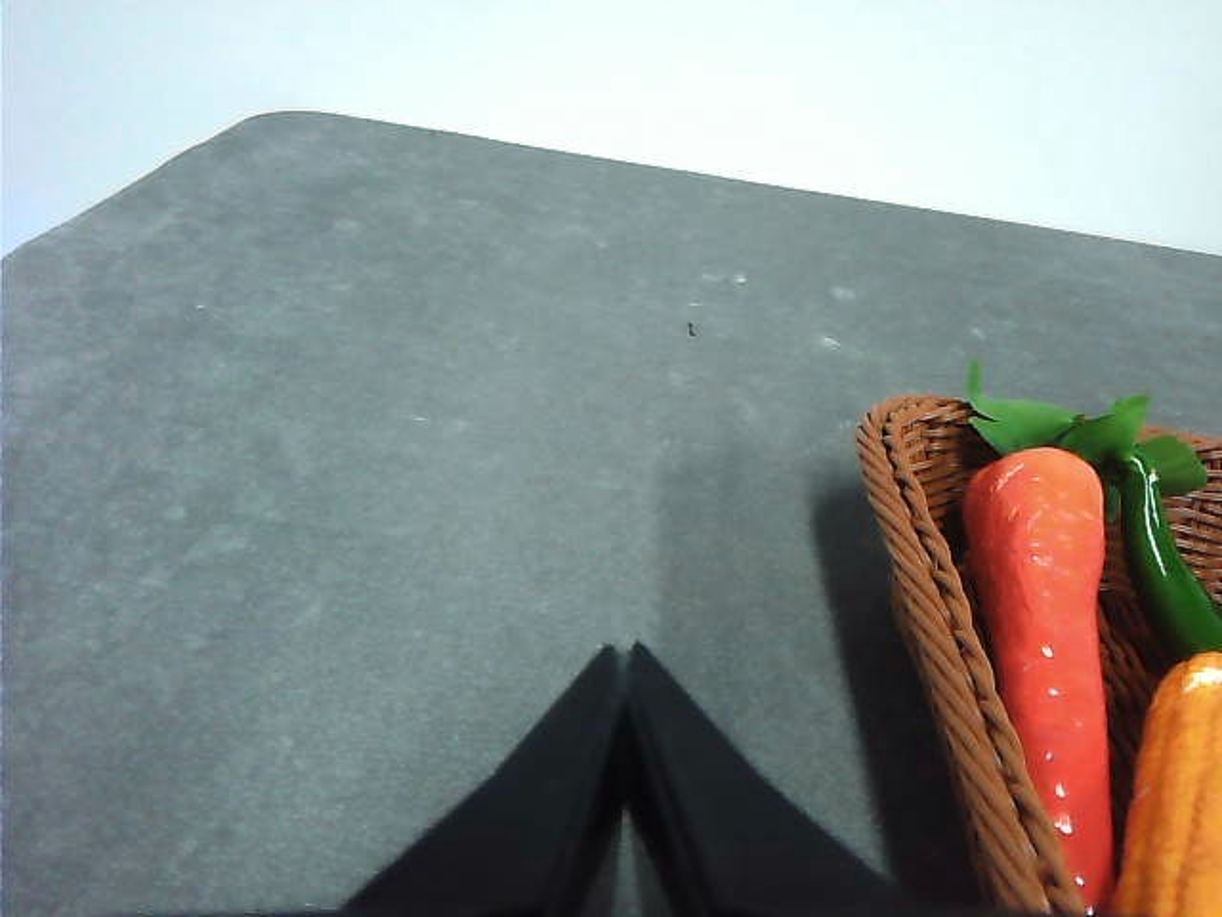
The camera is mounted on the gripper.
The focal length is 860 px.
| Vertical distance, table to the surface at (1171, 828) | 49 millimetres |
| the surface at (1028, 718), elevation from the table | 40 millimetres |
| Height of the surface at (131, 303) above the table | 0 millimetres |
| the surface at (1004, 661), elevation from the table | 40 millimetres |
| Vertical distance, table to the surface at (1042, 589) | 56 millimetres |
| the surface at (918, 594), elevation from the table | 65 millimetres |
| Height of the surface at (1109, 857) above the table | 32 millimetres |
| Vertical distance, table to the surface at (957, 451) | 55 millimetres |
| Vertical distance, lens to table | 214 millimetres |
